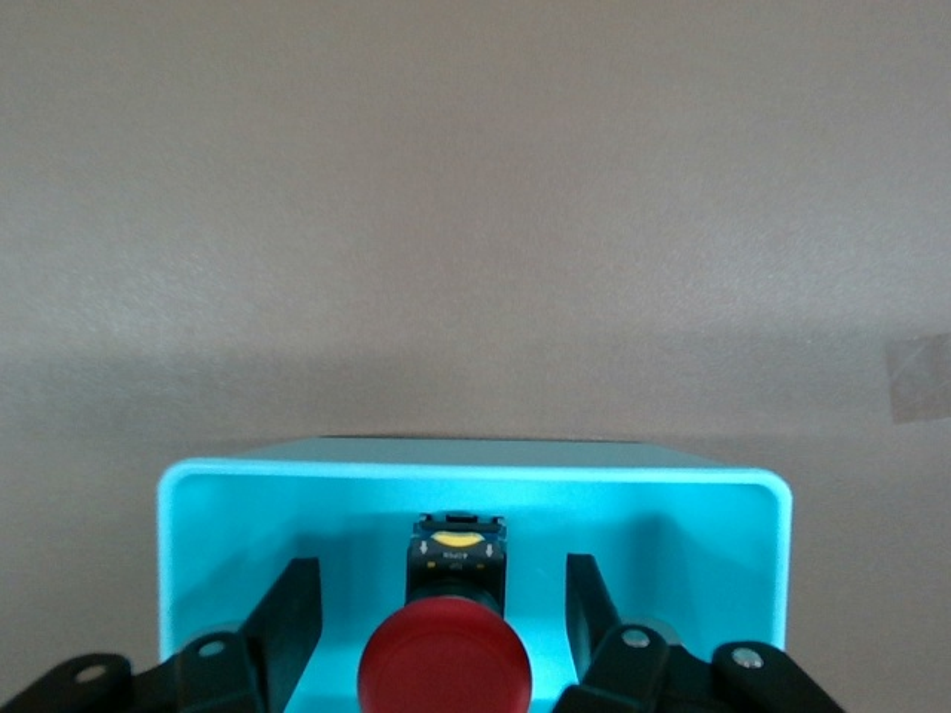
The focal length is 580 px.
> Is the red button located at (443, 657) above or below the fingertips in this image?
below
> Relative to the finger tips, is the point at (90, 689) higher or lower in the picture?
lower
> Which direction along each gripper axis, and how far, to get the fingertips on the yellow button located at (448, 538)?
right 2 mm; up 15 mm; back 5 mm
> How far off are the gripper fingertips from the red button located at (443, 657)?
43 mm
